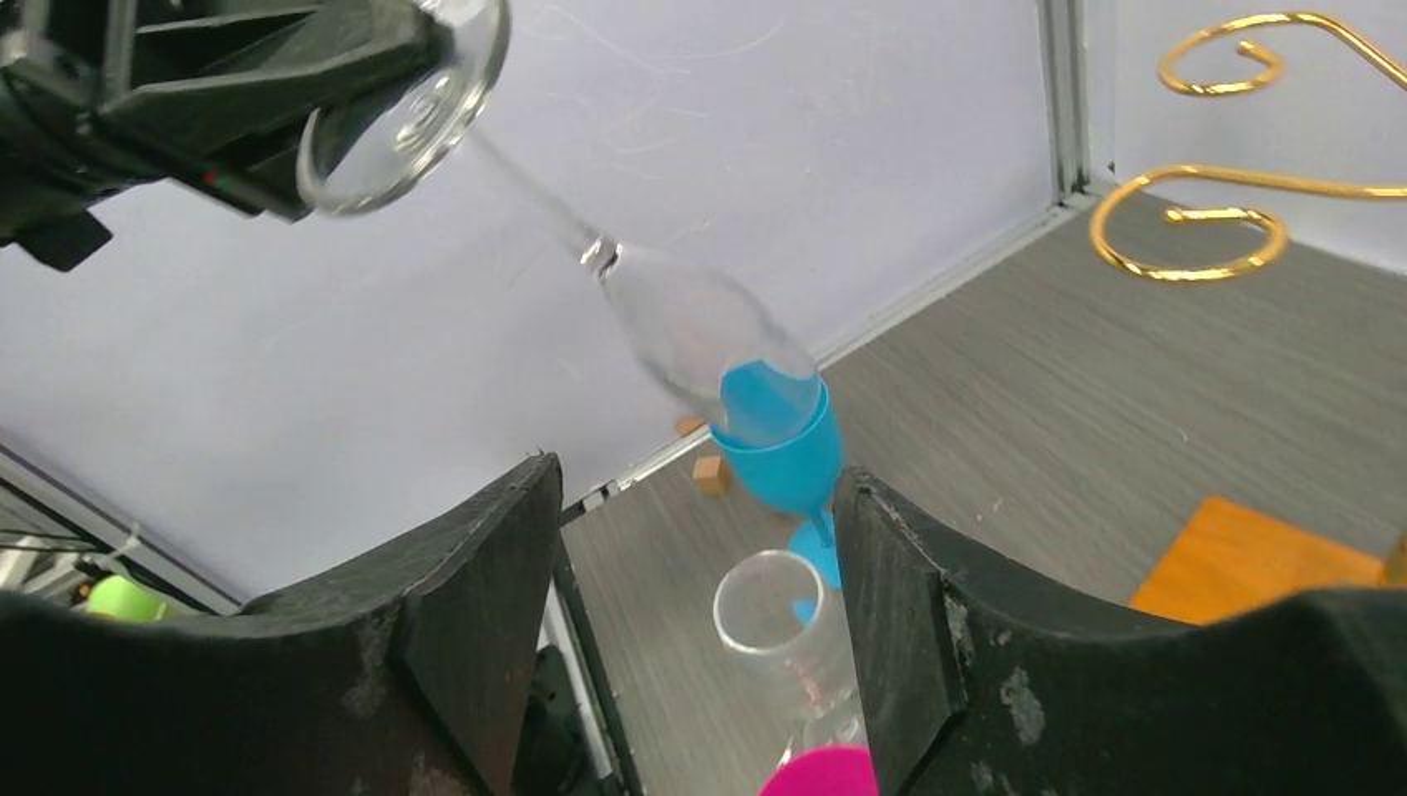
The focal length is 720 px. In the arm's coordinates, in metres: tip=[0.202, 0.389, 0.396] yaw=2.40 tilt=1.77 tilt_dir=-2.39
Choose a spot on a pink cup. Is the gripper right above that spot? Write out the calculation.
Pink cup: at (842, 763)
Going straight down, the gripper lands: below the image
Offset right in the image ≈ -0.018 m
Offset up in the image ≈ 0.040 m
Image right, in the arm's axes = (cos(yaw), sin(yaw)) = (cos(2.40), sin(2.40)) = (-0.737, 0.675)
Image up, in the arm's axes = (-sin(yaw), cos(yaw)) = (-0.675, -0.737)
Move = offset right * image right + offset up * image up = -0.018 * (-0.737, 0.675) + 0.040 * (-0.675, -0.737) = (-0.014, -0.042) m
Goal = tip + move = (0.202, 0.389) + (-0.014, -0.042) = (0.188, 0.347) m
Length of the move = sqrt((-0.014)^2 + (-0.042)^2) = 0.044 m
Lined up (within 0.02 m)? 0.044 >= 0.02, so no
